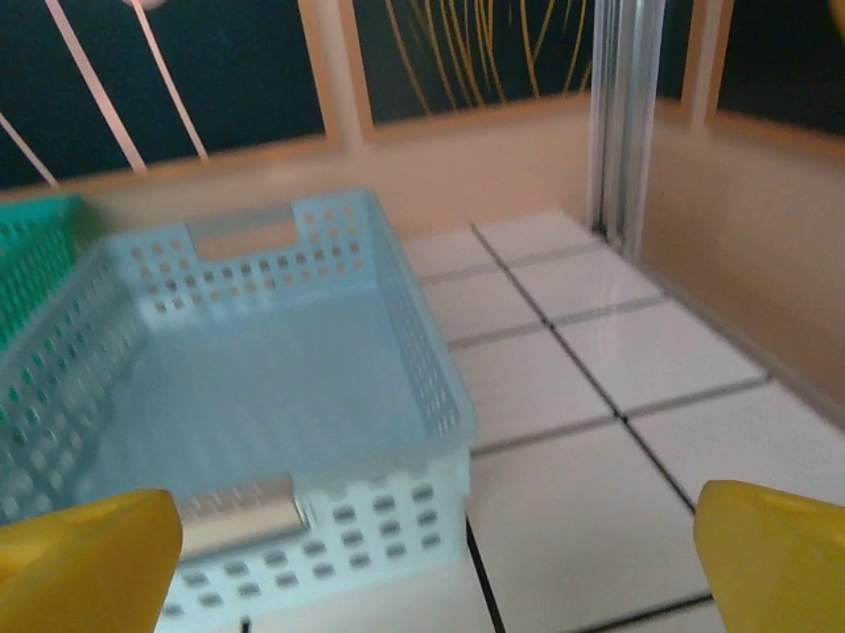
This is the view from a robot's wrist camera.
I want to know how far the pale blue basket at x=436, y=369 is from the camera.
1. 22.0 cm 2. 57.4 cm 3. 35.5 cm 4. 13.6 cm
1.
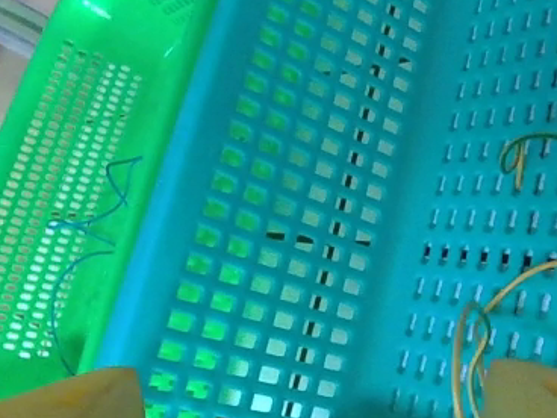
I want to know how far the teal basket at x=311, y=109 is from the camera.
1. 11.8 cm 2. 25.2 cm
2.
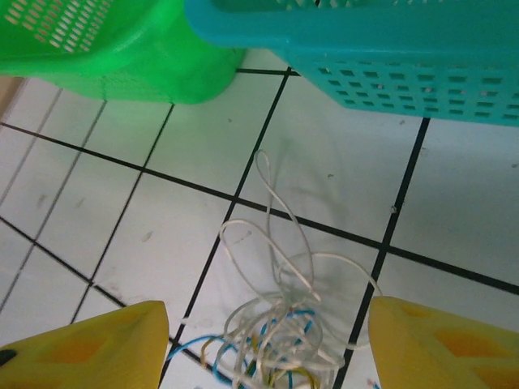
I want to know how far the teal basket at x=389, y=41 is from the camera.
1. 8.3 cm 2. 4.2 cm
1.
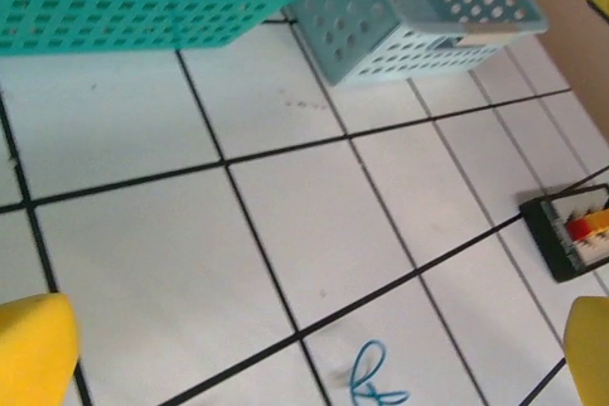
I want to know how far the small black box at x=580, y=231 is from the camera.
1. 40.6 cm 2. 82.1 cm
1.
